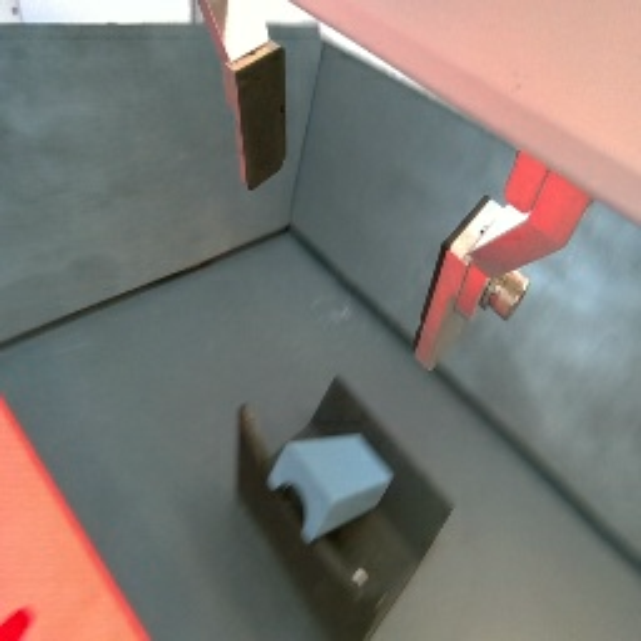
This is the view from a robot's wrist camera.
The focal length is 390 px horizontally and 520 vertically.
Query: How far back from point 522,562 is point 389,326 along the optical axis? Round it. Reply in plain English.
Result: About 14 centimeters further away.
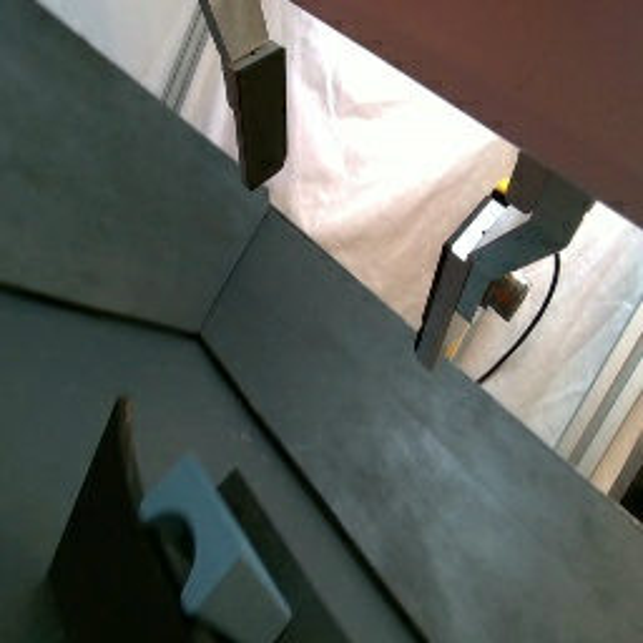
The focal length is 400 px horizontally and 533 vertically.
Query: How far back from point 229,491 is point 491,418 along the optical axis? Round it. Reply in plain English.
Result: About 16 centimeters further away.
